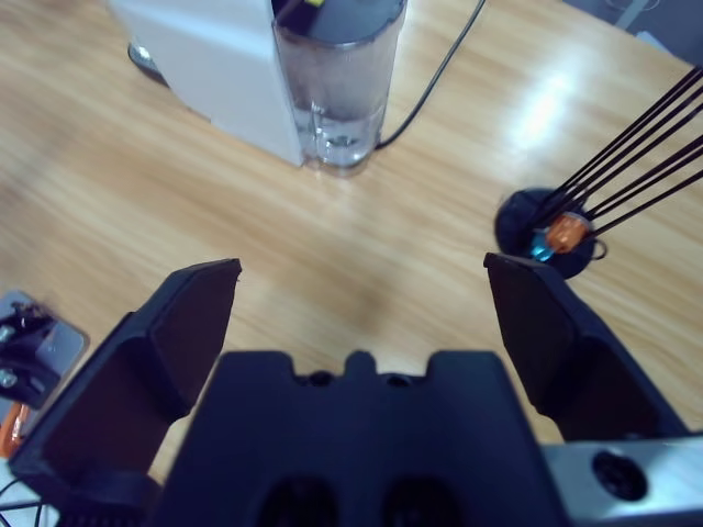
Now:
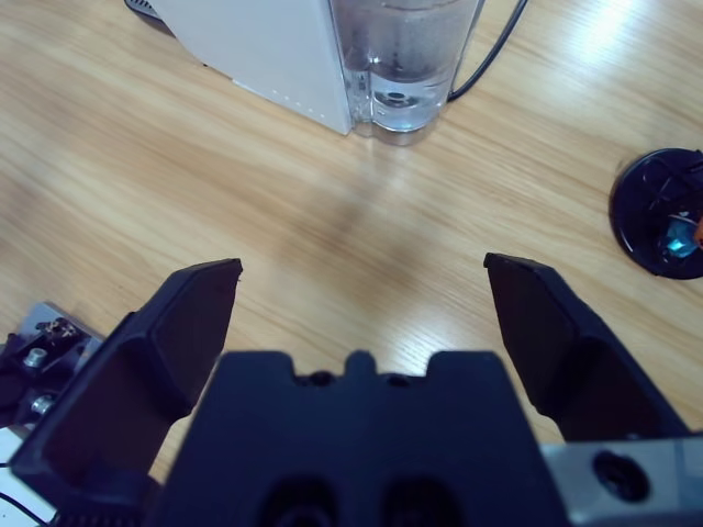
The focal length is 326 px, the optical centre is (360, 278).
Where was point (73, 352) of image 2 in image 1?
[39, 334]
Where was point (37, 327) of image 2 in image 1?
[13, 305]
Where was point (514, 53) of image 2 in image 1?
[426, 119]
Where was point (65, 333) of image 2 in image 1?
[35, 315]
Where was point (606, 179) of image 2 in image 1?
[491, 208]
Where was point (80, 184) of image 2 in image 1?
[67, 193]
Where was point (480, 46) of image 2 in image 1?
[399, 112]
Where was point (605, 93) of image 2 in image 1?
[491, 149]
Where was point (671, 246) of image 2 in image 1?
[534, 252]
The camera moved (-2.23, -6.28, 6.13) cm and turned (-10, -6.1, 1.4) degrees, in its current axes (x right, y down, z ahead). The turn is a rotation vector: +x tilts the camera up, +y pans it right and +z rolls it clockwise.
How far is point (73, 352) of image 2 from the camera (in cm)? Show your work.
In image 1: (39, 334)
Lens distortion: too large to triangulate
Depth ≈ 28.6 cm
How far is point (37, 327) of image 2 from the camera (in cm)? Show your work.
In image 1: (13, 305)
Lens distortion: too large to triangulate
Depth ≈ 26.4 cm
